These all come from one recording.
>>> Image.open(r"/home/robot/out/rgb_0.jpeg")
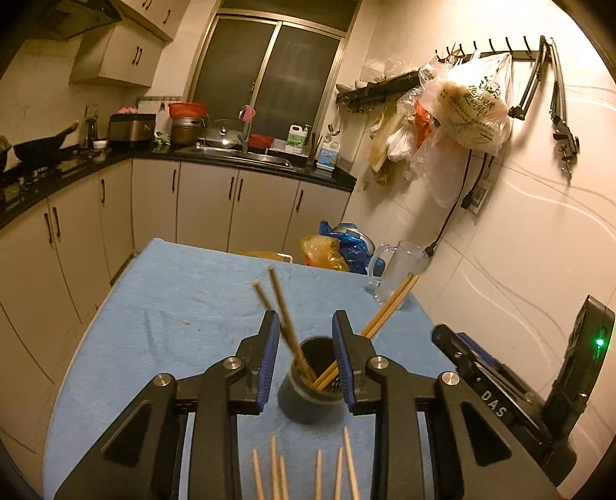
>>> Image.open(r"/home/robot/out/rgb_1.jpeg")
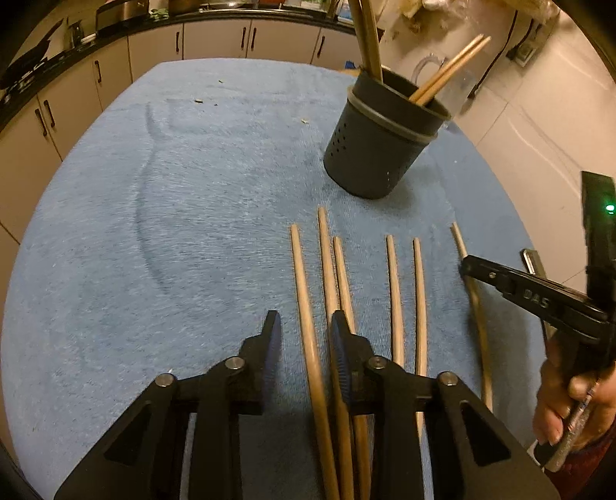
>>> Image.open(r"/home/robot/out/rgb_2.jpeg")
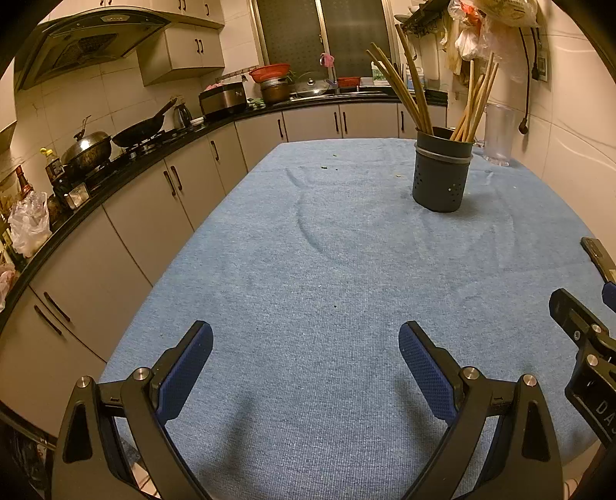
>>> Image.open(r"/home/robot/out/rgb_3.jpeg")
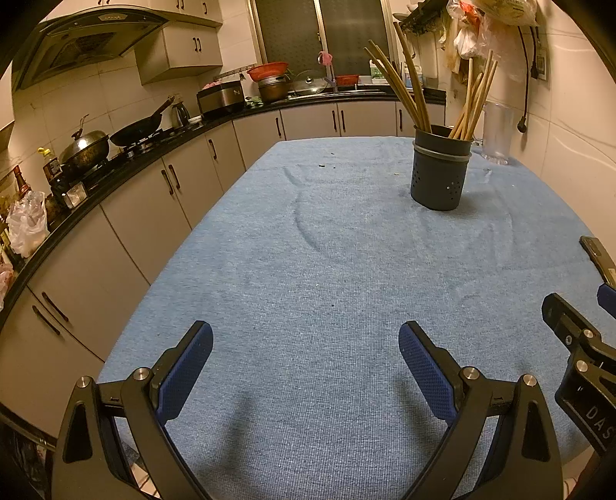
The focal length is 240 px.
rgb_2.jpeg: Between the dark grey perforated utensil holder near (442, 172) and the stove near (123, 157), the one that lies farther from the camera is the stove.
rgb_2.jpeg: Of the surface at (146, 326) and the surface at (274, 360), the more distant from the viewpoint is the surface at (146, 326).
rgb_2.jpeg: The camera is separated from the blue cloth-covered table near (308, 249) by 10.0 inches.
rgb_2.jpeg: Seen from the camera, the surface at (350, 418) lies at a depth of 4.7 inches.
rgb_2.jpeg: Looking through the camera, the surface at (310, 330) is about 7.0 inches away.
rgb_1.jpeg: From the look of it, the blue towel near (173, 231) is 5.8 inches from the camera.
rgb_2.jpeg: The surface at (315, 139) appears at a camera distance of 56.0 inches.
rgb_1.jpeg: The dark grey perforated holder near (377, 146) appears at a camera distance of 6.2 inches.
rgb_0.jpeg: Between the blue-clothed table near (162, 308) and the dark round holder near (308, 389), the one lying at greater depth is the blue-clothed table.
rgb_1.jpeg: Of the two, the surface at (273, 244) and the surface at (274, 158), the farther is the surface at (274, 158).
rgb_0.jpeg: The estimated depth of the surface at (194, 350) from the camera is 11.9 inches.
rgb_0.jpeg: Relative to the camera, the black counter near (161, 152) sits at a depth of 44.8 inches.
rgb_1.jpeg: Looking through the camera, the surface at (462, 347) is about 6.1 inches away.
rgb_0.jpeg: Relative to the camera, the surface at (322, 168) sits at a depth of 68.0 inches.
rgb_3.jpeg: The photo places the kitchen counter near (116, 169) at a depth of 28.3 inches.
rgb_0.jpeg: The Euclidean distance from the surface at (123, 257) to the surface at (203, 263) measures 49.2 inches.
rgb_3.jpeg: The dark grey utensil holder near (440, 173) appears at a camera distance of 9.6 inches.
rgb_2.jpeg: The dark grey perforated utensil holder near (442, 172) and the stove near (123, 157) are 56.0 inches apart.
